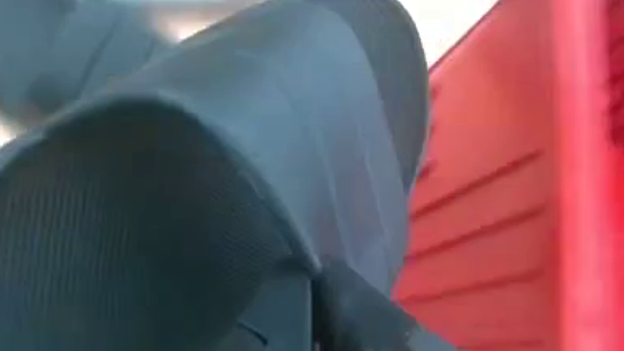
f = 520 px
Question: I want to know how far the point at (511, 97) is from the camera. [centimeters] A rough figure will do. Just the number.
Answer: 32

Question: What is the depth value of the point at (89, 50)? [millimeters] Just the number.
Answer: 296

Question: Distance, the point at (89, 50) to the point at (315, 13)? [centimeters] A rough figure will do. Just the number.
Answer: 19

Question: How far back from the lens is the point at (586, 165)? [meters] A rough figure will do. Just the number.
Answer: 0.23

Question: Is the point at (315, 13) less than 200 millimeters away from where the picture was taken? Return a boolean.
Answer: true

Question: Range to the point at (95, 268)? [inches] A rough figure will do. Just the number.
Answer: 5

